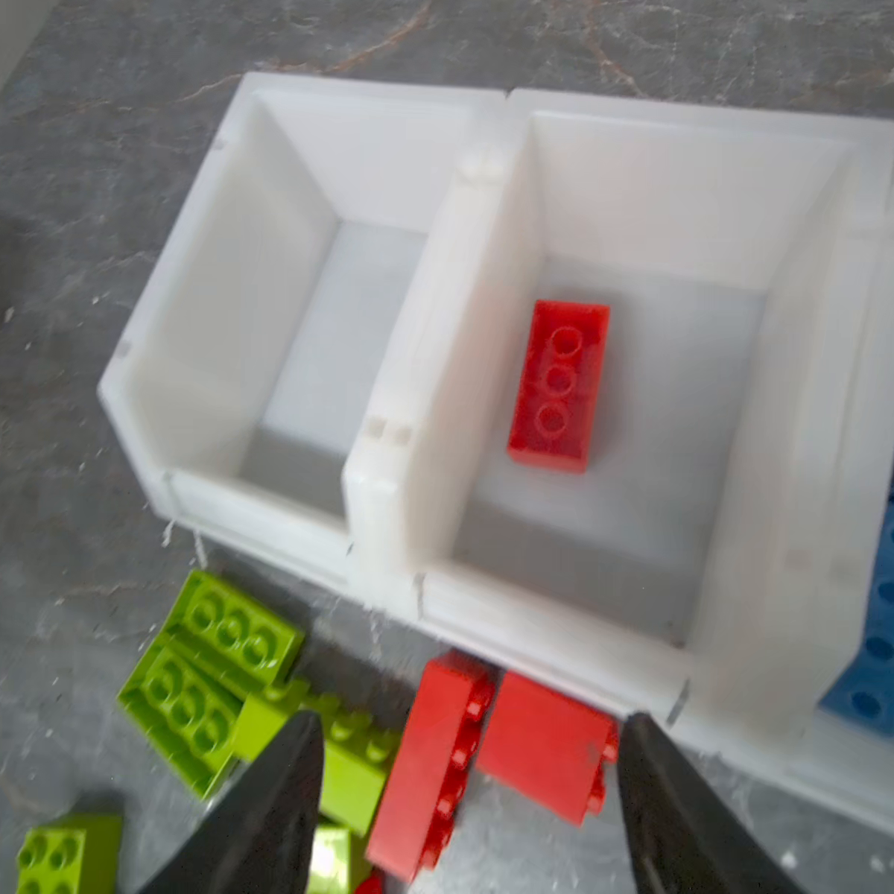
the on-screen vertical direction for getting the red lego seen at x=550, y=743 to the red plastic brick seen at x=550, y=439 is up
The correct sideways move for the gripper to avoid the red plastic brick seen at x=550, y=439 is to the left.
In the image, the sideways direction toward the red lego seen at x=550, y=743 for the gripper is right.
